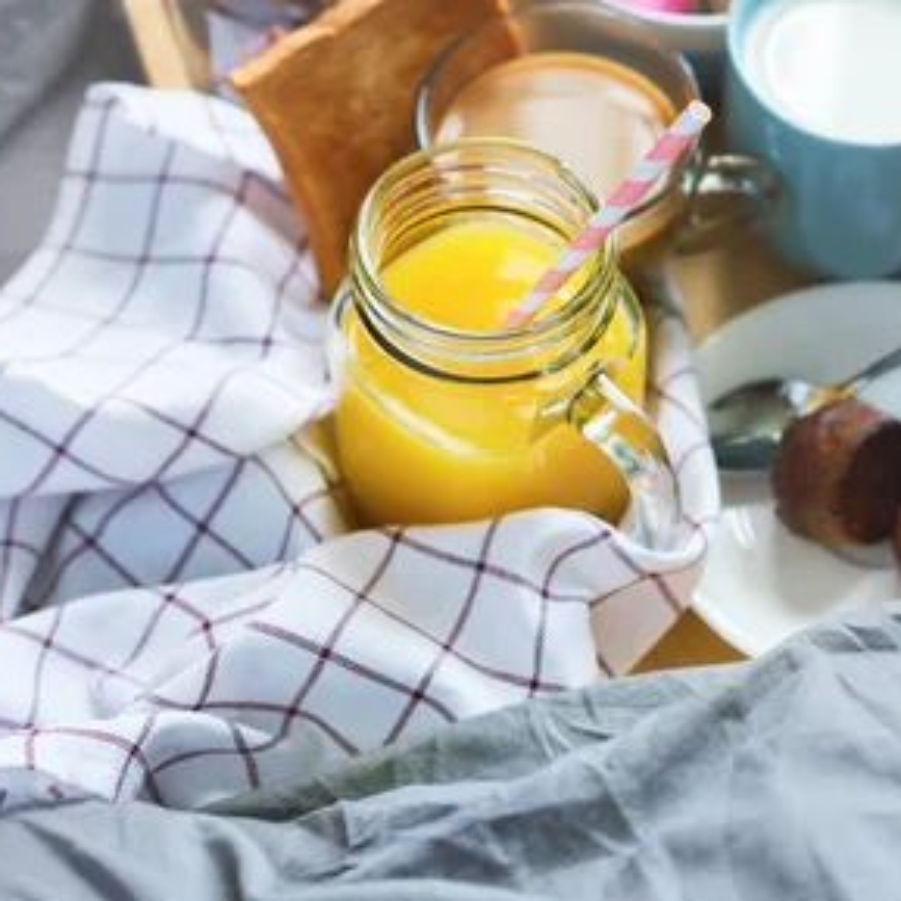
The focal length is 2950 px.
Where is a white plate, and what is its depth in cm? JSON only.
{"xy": [837, 347], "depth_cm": 103.5}
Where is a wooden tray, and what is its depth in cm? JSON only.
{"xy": [743, 272], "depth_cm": 105.1}
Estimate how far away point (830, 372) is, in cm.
103.3
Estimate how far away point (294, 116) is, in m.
0.968
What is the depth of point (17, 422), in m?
0.922
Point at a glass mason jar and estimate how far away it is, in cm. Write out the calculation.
Position in the image: (481, 375)
Edges: (416, 154), (550, 506)
Apparent span = √((550 − 416)² + (506 − 154)²) = 377 px
True span ≈ 11.8 cm
Depth = focal length × true span ÷ apparent span = 2950 × 11.8 ÷ 377 = 92.3 cm
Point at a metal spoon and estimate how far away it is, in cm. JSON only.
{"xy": [799, 397], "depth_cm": 101.5}
